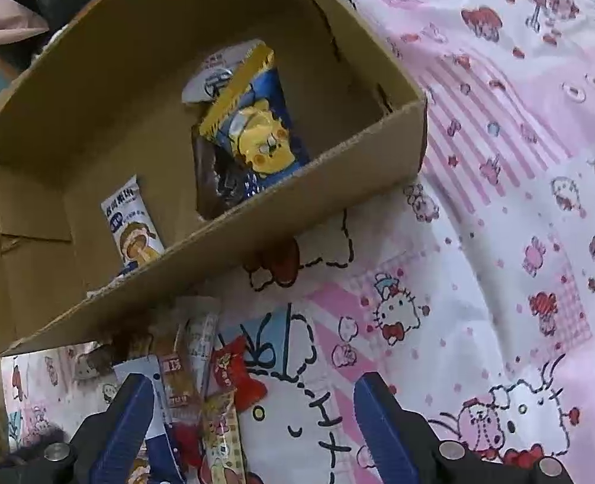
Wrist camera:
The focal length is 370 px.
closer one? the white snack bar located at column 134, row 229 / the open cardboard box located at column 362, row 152 The open cardboard box is closest.
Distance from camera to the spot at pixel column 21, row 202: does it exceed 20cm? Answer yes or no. yes
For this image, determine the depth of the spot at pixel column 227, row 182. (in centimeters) Estimated at 23cm.
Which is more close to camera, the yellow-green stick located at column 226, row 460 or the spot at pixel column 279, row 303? That would be the yellow-green stick located at column 226, row 460.
